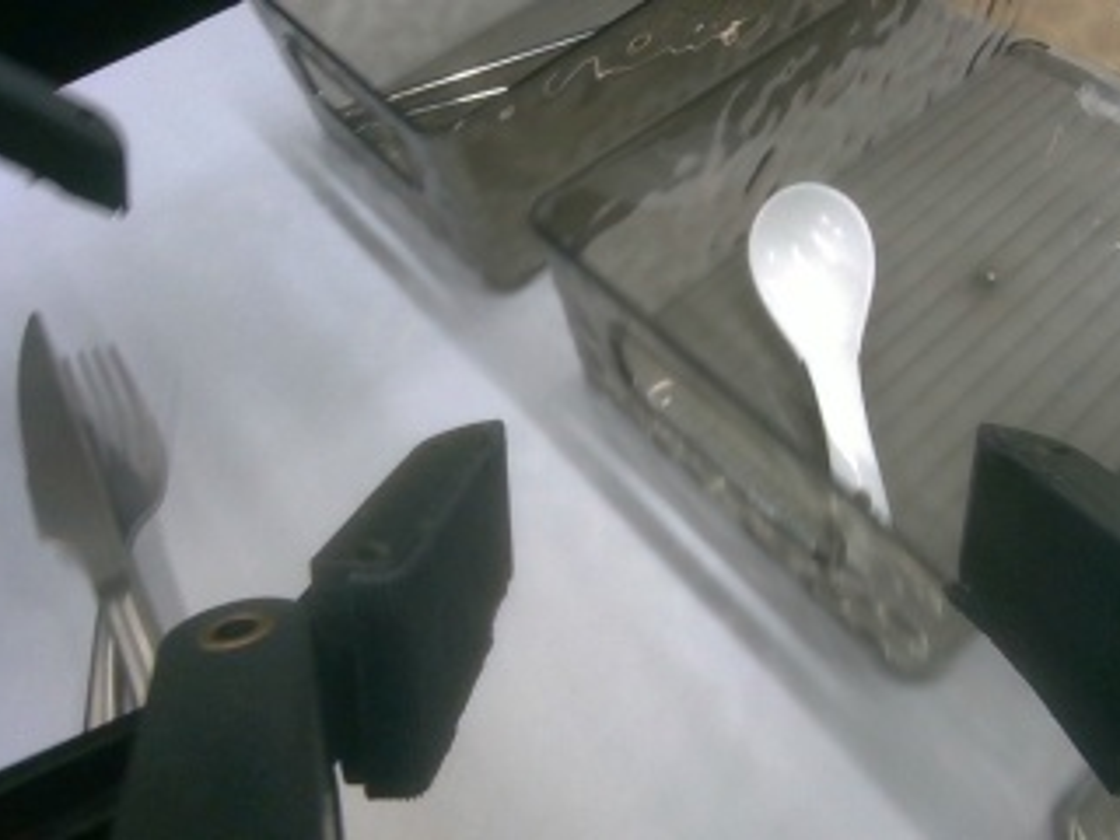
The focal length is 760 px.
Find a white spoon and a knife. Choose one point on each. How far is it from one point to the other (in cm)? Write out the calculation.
White spoon: at (810, 246), depth ≈ 26.0 cm
Knife: at (64, 474), depth ≈ 24.9 cm
Difference in the image plane ≈ 25.9 cm
Depth difference = 26.0 − 24.9 = 1.1 cm
Distance = √(difference in the image plane² + depth difference²) = √(25.9² + 1.1²) = 25.9 cm
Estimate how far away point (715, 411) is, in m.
0.179
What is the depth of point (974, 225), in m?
0.285
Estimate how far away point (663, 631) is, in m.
0.220
